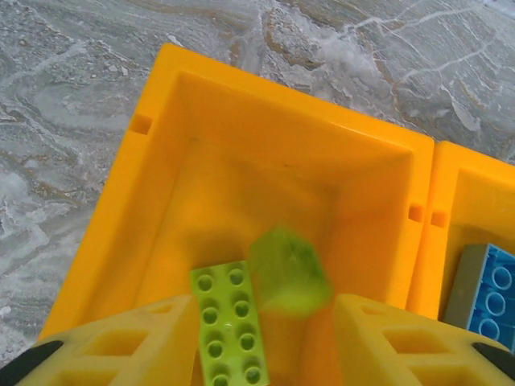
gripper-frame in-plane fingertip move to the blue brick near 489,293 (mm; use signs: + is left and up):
(-131, -60)
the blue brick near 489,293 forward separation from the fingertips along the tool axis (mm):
72
